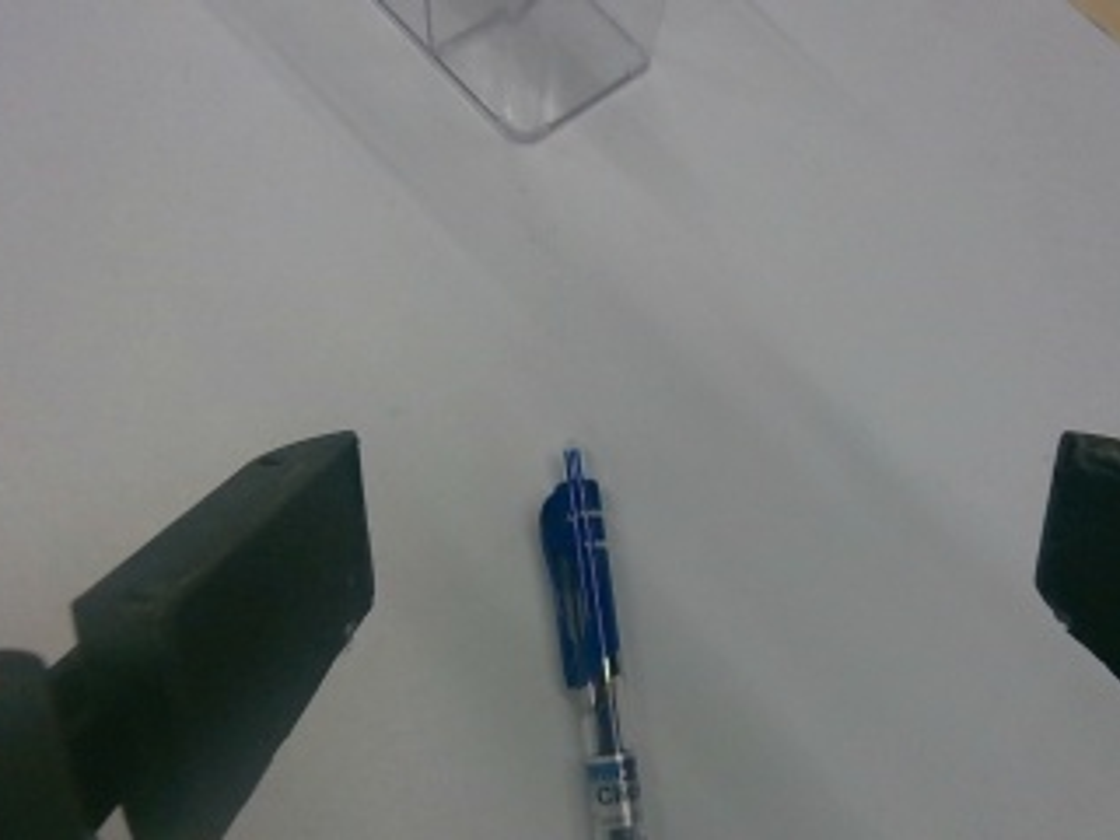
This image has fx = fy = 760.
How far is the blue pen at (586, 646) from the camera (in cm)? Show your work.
Real size ≈ 1.4 cm
Edges: (560, 650), (616, 642)
Size in pixels = sqrt((616 - 560)^2 + (650 - 642)^2) = 57 px
Depth = focal length * real size / size in pixels = 760 * 1.4 / 57 = 18.7 cm
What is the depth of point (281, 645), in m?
0.07
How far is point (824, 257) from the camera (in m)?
0.24
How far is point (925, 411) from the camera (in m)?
0.23
